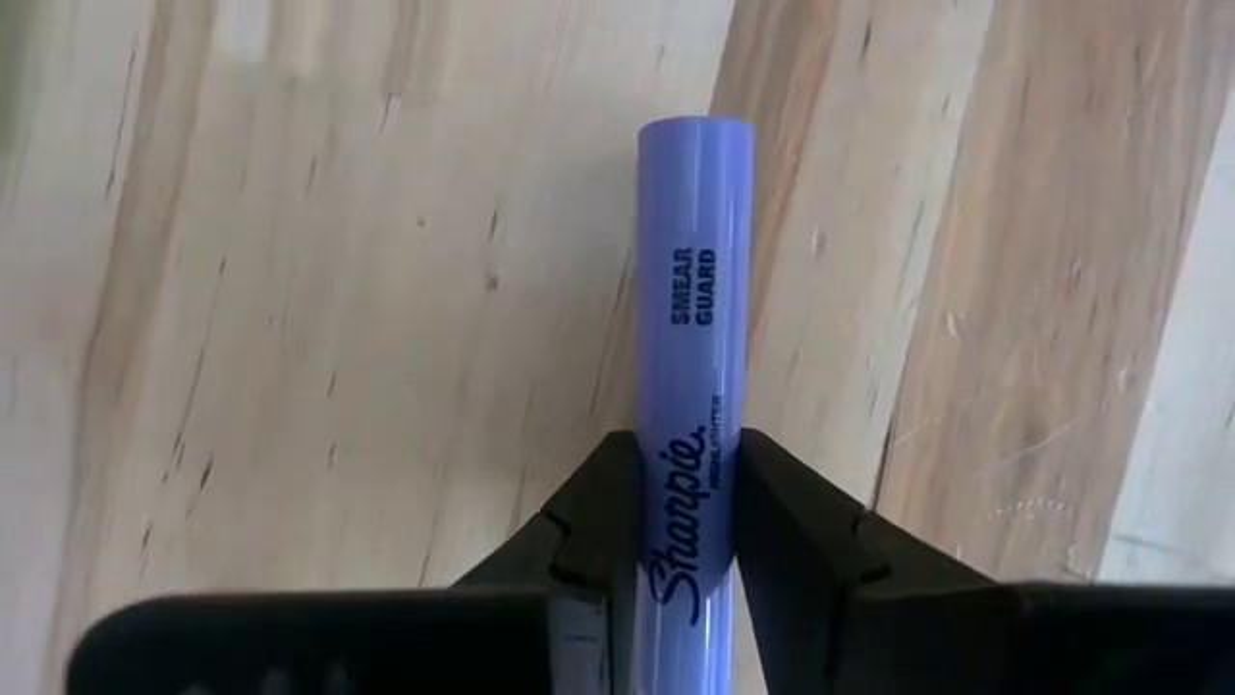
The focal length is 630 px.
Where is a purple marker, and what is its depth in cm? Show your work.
Position in the image: (697, 151)
Endpoints: (638, 404), (739, 407)
Span in the image = √((739 - 638)² + (407 - 404)²) = 101 px
Physical span ≈ 1.5 cm
Distance = focal length × physical span / span in the image = 630 × 1.5 / 101 = 9.4 cm
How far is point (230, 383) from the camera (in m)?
0.10
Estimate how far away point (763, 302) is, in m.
0.10
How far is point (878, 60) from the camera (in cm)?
10.4
